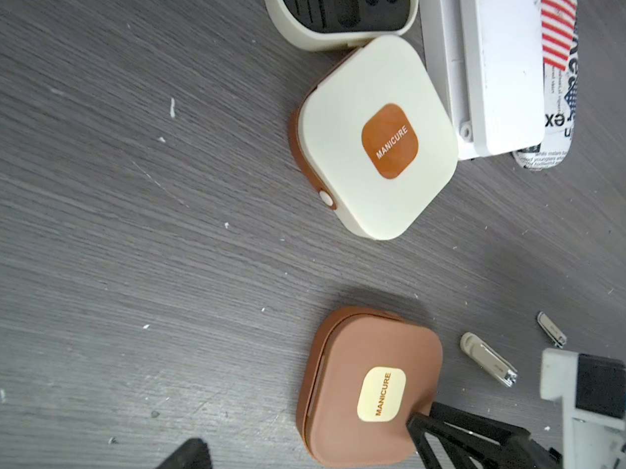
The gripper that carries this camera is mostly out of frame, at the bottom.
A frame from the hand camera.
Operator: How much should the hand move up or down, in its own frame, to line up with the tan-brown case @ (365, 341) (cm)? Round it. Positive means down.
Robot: 7
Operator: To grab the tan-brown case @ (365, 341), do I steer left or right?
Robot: right
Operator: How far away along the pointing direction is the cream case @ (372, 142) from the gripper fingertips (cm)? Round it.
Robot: 17
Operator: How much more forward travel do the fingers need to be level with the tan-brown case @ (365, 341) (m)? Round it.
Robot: 0.13
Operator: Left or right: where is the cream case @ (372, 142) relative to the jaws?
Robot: right
